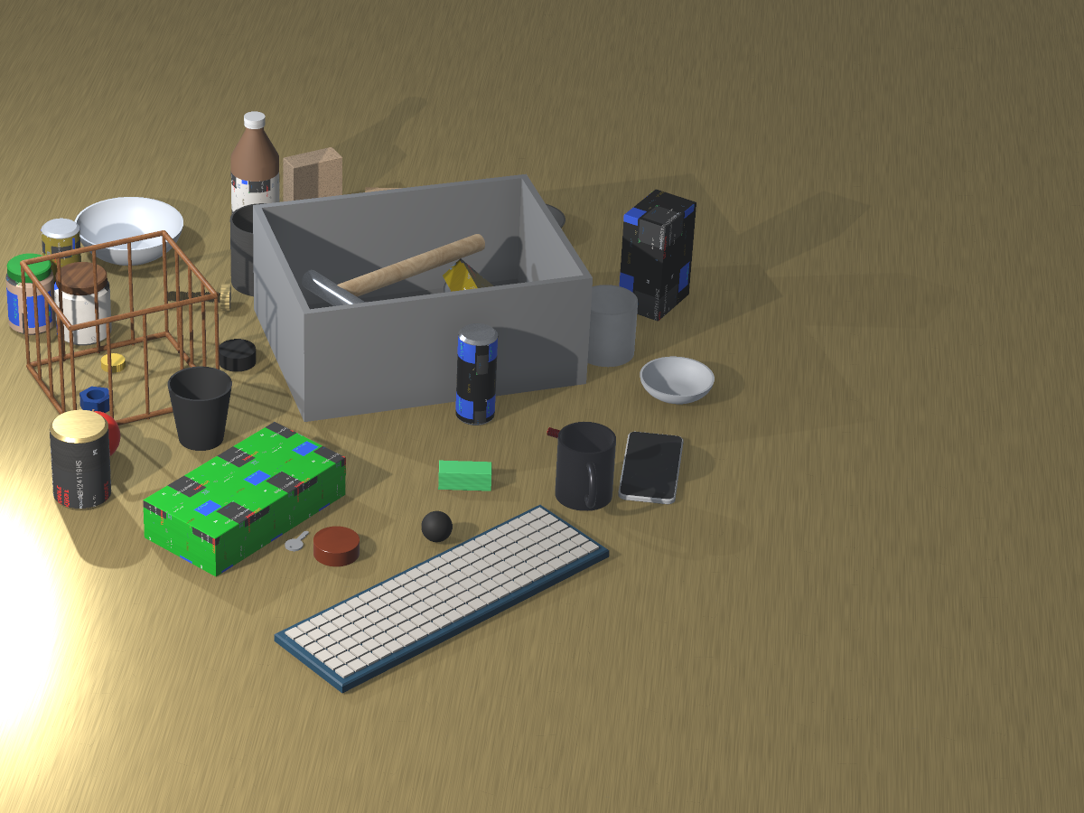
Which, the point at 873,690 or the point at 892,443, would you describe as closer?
the point at 873,690

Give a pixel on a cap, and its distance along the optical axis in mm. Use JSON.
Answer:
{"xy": [115, 362], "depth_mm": 4008}

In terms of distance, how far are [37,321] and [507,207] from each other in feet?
2.31

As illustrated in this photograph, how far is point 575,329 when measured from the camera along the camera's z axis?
3981 mm

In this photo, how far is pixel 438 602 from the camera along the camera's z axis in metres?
3.57

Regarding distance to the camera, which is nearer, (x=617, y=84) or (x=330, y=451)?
(x=330, y=451)

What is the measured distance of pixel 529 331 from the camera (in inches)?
155.88

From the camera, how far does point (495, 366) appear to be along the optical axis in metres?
3.90

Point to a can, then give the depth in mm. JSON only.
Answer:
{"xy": [476, 374], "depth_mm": 3887}

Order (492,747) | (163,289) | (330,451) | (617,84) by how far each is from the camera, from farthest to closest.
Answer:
(617,84) → (163,289) → (330,451) → (492,747)

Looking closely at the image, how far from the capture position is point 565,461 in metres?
3.75

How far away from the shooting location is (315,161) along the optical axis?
4.35 m

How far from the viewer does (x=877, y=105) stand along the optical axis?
4786 mm

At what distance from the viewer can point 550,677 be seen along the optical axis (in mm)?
3486

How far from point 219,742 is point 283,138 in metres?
1.48

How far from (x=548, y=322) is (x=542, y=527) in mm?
362

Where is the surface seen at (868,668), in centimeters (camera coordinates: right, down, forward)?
(39.5, 31.6, 352.9)

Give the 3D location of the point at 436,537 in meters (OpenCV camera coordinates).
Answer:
(-0.133, 0.165, 3.686)

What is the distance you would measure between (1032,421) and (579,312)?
0.64 metres
